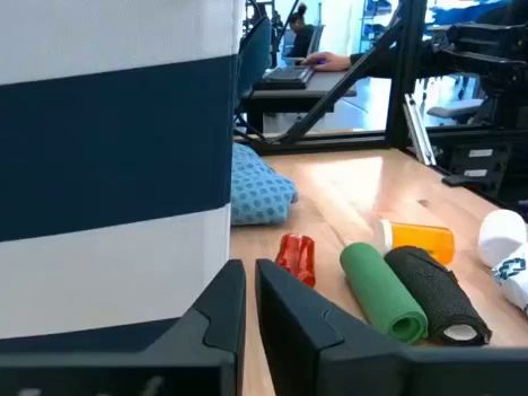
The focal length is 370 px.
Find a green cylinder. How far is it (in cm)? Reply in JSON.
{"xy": [390, 306], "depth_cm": 28.0}
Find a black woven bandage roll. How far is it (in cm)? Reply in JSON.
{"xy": [458, 326], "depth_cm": 28.2}
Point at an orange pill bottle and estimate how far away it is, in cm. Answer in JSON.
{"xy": [395, 235], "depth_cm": 36.9}
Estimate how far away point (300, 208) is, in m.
0.53
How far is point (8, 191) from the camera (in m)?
0.15
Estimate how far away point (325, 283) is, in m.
0.37
